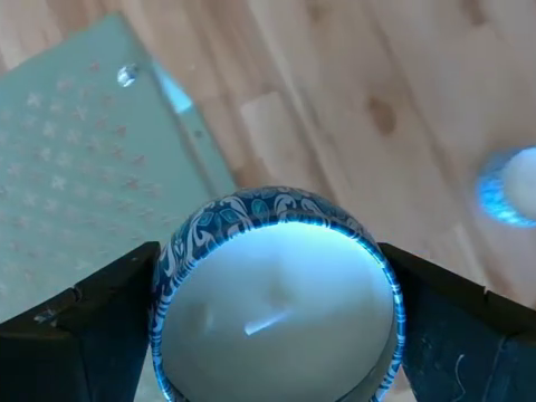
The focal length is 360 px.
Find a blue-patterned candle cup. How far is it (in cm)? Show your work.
Location: (276, 328)
Endpoints: (153, 294), (400, 294)
Span in the image = 400 - 153 = 247 px
True span ≈ 5.6 cm
Distance = focal length · true span / span in the image = 360 · 5.6 / 247 = 8.2 cm
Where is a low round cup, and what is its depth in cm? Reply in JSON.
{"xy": [284, 210], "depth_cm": 7.6}
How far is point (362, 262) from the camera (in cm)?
8.2
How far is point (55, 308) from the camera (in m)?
0.07
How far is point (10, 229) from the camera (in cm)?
16.8
